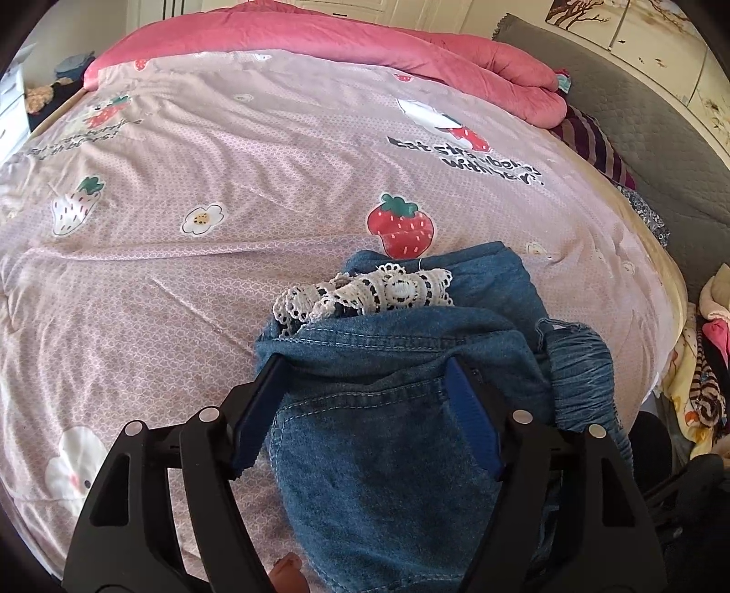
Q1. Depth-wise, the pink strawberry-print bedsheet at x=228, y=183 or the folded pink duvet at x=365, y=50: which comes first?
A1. pink strawberry-print bedsheet

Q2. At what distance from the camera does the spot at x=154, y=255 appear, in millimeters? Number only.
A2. 146

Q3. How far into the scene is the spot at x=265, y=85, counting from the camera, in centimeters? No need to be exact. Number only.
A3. 33

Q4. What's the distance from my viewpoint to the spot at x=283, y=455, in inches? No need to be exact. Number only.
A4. 4

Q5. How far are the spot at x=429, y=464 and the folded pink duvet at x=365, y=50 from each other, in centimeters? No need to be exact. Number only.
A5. 71

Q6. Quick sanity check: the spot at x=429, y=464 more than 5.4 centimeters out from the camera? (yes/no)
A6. Yes.

